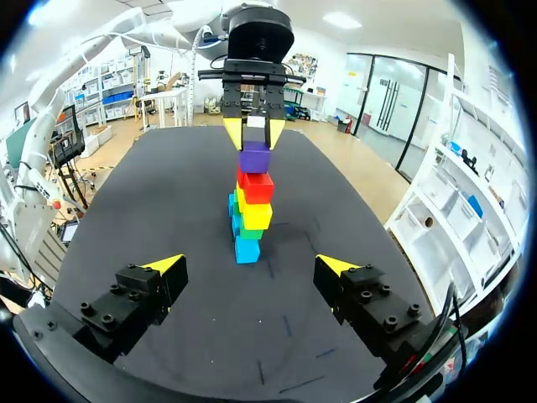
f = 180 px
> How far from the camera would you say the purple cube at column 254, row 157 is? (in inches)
about 7.6 inches
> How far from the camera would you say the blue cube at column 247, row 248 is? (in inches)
about 9.3 inches
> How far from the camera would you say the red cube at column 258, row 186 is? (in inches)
about 7.9 inches
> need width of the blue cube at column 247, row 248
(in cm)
about 3.3 centimetres
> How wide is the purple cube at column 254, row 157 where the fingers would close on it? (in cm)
about 3.3 centimetres
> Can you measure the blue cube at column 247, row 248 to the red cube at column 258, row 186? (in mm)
about 90 millimetres
